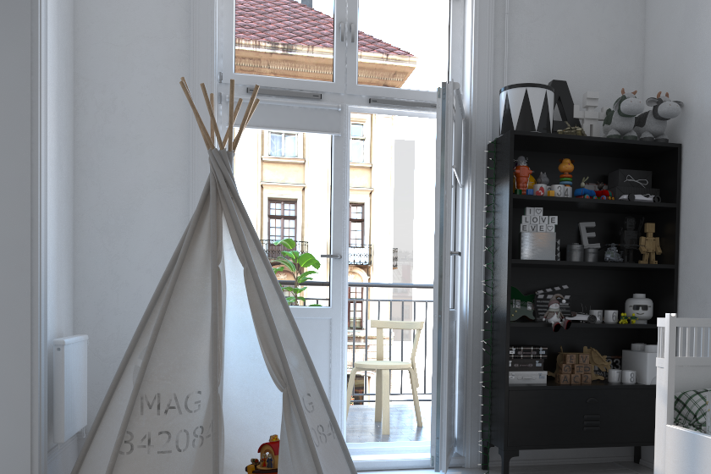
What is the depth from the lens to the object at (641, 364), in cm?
390.7
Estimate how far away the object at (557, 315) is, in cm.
361.7
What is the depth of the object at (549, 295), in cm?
389.5
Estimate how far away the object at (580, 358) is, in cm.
390.8
